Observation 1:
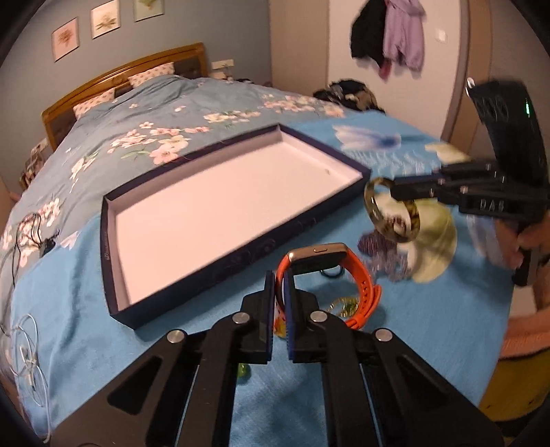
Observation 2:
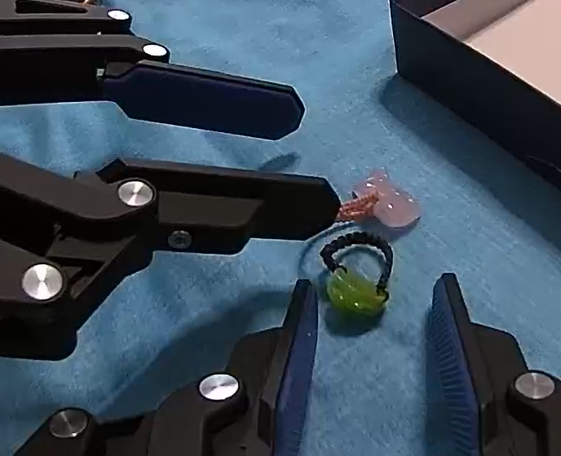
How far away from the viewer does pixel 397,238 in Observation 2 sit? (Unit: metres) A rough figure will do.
0.14 m
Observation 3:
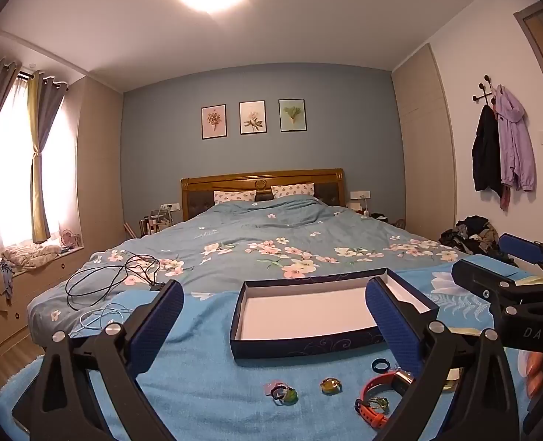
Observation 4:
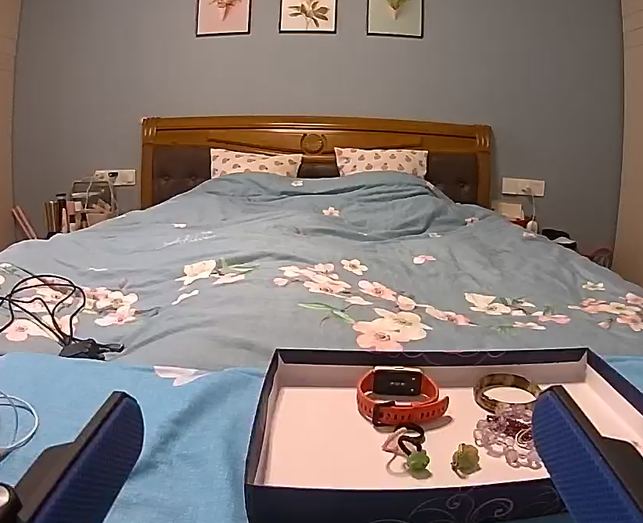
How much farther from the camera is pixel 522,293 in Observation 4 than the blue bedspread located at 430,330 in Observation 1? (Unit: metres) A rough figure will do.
0.89 m
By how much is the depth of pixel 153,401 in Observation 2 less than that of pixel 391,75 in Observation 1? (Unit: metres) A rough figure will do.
1.03 m
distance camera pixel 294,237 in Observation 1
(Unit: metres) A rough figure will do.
0.20 m
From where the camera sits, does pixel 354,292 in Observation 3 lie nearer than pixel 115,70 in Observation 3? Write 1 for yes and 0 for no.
1
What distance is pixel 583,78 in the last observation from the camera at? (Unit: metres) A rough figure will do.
2.28 m
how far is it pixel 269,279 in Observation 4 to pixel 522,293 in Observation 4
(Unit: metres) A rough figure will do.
0.57 m
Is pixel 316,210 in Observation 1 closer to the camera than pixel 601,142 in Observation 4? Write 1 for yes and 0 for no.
1
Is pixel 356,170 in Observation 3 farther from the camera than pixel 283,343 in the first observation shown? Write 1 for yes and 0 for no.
1
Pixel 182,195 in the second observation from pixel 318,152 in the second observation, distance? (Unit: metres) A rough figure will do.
0.07 m
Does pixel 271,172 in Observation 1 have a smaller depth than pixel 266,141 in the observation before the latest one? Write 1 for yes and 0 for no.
1
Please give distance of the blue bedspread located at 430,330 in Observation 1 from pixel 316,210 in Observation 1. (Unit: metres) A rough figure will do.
0.15 m
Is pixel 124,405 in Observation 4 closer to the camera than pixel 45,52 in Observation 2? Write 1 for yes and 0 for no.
1
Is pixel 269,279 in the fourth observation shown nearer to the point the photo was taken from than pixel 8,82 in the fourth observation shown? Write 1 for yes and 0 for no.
1
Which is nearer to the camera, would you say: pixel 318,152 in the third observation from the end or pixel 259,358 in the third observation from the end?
pixel 259,358 in the third observation from the end
